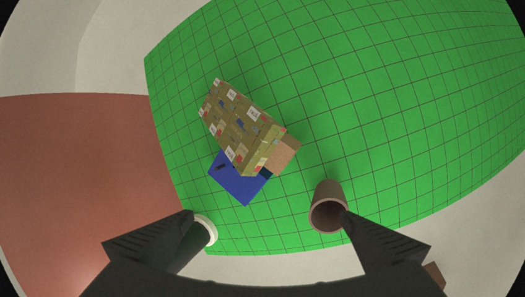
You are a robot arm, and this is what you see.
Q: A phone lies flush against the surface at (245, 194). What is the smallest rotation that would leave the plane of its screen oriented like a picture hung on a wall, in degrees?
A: 90
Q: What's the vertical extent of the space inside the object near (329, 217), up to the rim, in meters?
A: 0.084
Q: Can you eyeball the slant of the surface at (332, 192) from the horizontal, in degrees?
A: 88
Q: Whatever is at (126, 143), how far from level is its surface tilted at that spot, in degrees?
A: 90
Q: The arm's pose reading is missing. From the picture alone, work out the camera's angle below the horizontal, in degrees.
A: 69
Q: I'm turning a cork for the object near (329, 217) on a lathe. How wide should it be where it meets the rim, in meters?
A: 0.050
